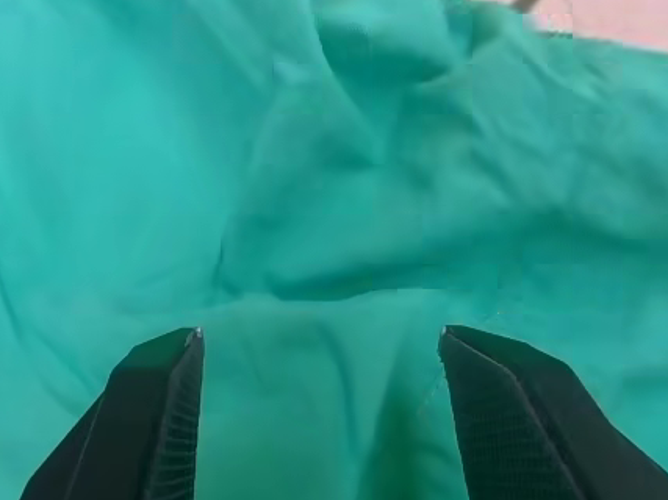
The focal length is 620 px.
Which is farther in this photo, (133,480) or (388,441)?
(388,441)

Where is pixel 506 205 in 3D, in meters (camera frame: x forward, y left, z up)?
(0.135, -0.036, 0.009)

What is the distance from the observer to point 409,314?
13.1 cm

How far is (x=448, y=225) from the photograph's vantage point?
0.445ft

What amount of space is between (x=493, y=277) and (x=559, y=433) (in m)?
0.070

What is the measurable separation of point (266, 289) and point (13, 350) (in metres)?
0.060

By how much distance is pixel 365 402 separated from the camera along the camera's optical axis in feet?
0.389

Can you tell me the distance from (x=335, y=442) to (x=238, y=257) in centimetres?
5.0

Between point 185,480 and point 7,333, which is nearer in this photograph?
point 185,480

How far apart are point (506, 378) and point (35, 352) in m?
0.105

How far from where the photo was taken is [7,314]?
0.137 m

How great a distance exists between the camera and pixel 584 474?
65 millimetres

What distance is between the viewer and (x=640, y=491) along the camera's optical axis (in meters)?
0.064

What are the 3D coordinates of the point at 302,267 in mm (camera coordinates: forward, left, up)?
(138, 7, -4)

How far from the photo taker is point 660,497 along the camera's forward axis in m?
0.064

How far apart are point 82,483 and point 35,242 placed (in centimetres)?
9.9

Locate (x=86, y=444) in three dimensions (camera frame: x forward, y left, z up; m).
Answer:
(0.066, 0.028, -0.022)

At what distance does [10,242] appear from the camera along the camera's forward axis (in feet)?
0.469

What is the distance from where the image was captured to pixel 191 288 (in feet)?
0.469
